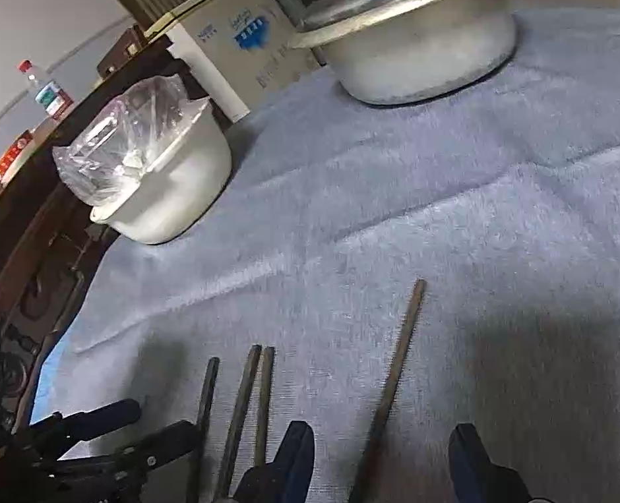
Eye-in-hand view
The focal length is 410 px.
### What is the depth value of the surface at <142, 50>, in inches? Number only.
27.9

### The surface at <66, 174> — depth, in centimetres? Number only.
39.5

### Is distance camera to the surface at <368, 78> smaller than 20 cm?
nope

